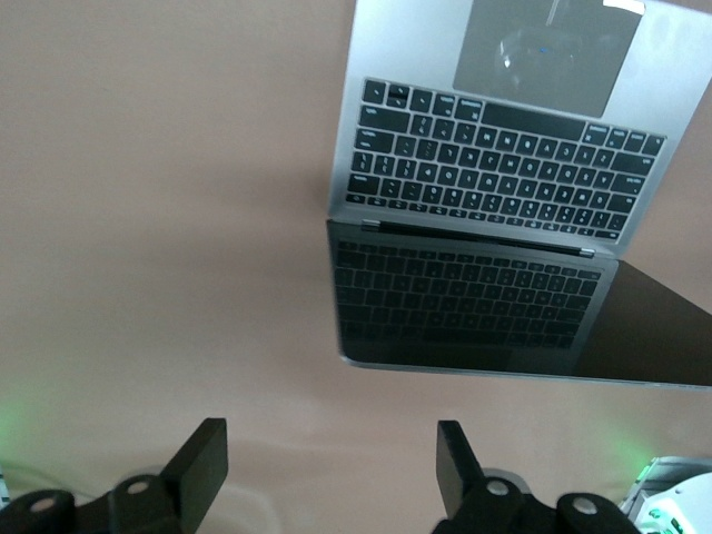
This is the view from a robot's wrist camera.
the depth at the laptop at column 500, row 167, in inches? 14.8 in
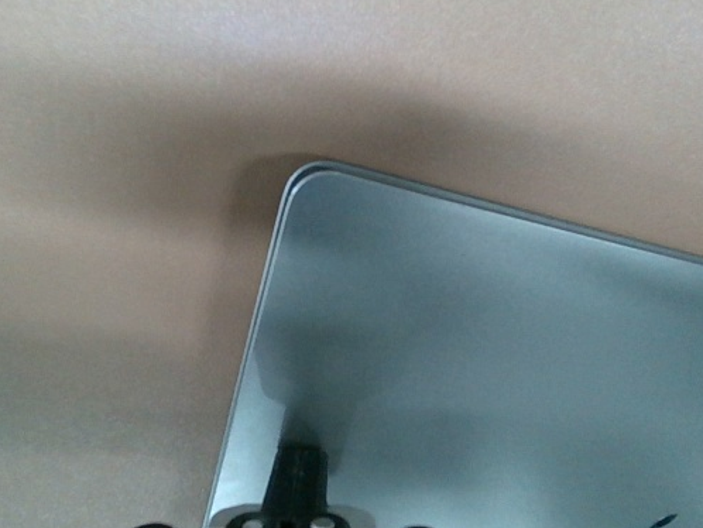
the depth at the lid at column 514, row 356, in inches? 6.4 in
